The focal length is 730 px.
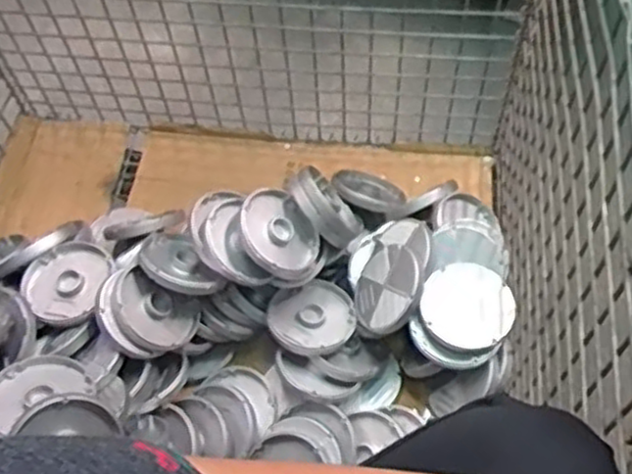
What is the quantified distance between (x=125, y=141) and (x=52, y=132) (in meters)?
0.153

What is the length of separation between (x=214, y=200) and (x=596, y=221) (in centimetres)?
61.5

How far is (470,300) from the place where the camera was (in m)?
1.090

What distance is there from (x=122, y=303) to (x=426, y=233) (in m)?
0.470

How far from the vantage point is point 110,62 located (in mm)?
1338

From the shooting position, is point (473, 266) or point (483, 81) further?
point (483, 81)

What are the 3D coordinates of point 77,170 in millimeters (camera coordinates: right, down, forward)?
(-458, -128, 1434)

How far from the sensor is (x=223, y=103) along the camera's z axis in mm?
1409

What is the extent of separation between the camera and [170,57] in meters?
1.323

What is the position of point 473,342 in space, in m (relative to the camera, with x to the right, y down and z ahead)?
(0.232, 0.154, 1.065)

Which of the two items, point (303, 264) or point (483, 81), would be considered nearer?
point (303, 264)

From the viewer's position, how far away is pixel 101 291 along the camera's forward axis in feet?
3.549

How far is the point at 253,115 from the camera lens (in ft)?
4.663

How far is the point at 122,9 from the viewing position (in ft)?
4.040

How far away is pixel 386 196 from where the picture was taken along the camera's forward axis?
51.91 inches

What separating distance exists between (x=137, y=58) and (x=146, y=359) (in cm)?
55.8

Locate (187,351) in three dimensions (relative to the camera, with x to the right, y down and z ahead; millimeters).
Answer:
(-202, 180, 1164)

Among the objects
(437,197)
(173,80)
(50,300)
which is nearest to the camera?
(50,300)

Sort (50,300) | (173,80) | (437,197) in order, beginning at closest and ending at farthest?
(50,300), (437,197), (173,80)

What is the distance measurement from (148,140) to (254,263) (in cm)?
49.0

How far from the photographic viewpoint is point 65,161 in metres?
1.449

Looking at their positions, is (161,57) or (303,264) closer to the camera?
(303,264)
